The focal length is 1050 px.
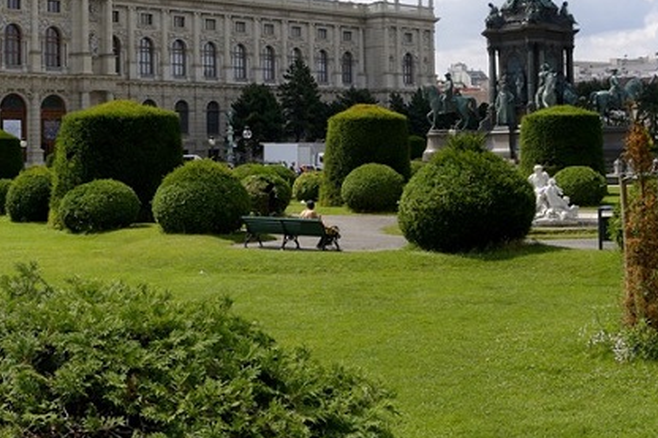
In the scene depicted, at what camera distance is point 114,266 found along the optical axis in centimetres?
1738

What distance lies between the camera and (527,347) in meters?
10.5

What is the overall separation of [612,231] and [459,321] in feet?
12.7

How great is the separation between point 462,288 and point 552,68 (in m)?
28.5

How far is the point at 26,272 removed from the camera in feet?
13.3

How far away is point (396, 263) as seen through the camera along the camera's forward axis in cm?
1631

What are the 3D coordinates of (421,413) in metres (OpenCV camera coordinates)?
(0.69, 1.46, 8.23)

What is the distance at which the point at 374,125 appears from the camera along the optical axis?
3132cm

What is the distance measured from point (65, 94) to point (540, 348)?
232ft

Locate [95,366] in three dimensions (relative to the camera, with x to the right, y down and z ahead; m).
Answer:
(-0.74, 0.46, 3.34)

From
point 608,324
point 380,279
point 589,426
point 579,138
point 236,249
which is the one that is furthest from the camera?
point 579,138

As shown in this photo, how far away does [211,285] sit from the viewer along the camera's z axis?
585 inches

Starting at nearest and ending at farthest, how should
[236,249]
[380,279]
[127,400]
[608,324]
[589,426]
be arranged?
[127,400] → [589,426] → [608,324] → [380,279] → [236,249]

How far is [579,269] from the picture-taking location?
50.1 feet

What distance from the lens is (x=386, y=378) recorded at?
9.29m

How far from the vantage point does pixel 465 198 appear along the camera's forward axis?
16.5m

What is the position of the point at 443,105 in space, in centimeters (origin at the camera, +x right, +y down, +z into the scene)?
(430, -434, 3977)

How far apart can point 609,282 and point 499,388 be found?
604cm

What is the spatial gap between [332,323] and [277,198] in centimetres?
1492

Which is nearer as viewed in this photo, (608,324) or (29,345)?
(29,345)

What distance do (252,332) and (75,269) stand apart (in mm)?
13520

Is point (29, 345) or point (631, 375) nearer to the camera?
point (29, 345)
